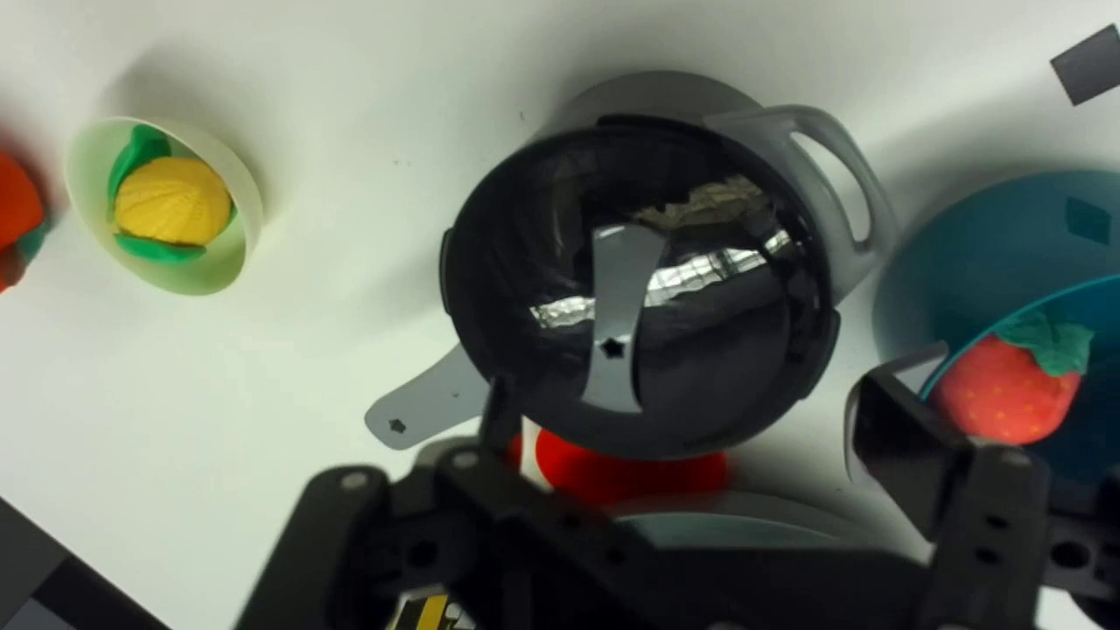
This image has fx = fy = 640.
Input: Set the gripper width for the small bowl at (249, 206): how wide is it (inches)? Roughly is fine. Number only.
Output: 3
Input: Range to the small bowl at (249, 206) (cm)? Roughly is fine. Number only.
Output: 27
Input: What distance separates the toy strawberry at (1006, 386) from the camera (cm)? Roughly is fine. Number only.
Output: 21
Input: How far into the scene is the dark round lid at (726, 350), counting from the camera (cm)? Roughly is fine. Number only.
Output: 18
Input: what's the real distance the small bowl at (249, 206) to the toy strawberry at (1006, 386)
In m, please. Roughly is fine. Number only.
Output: 0.29
